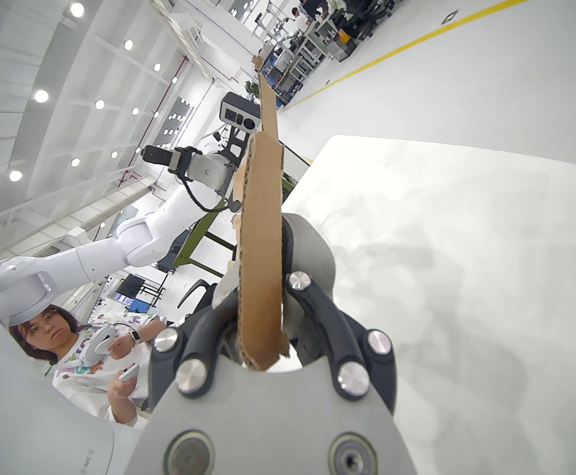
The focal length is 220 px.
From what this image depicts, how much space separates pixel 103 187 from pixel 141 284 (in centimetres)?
306.8

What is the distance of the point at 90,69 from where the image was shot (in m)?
3.604

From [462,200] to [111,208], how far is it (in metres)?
6.766

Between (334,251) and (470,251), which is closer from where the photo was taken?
(470,251)

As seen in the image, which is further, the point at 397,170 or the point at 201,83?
the point at 201,83

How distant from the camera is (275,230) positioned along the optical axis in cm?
9.0

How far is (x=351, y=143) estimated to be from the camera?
0.523 m

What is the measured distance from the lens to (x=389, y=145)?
402mm

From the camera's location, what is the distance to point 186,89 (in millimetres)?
5731

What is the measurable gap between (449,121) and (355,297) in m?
1.233

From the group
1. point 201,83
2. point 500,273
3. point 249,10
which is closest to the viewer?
point 500,273

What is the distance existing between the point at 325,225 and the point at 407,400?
30.6cm

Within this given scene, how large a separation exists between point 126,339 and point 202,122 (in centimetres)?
624.8

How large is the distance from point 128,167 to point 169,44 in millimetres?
3361

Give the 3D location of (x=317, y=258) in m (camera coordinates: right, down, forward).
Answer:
(0.015, 0.015, 0.099)

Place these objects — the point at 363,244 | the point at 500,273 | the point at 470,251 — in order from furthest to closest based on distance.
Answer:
the point at 363,244 > the point at 470,251 > the point at 500,273

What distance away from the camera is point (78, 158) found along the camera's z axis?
4404mm

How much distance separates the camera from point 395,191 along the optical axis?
1.082 ft

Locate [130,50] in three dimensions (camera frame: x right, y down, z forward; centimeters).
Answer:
(-314.9, -359.4, 405.4)

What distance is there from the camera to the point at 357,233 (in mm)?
355

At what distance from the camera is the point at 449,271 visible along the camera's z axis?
0.692 ft

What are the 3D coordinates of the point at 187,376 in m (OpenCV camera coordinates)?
(-0.026, 0.041, 0.055)
